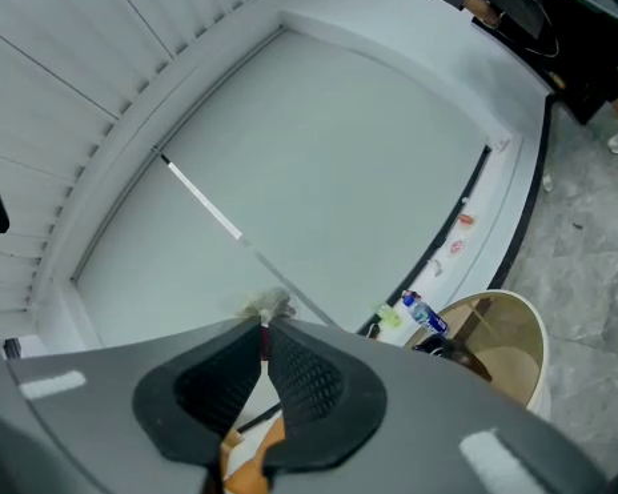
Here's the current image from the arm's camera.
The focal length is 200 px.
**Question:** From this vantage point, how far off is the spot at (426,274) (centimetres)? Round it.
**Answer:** It's 122 cm away.

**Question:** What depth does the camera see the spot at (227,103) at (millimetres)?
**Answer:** Somewhere near 1312 mm.

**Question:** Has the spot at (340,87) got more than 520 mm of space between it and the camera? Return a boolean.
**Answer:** true

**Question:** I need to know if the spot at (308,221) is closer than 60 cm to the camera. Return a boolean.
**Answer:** false

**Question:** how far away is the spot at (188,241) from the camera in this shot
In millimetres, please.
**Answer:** 1268 mm from the camera.

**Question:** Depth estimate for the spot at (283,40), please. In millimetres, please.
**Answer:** Depth: 1329 mm.

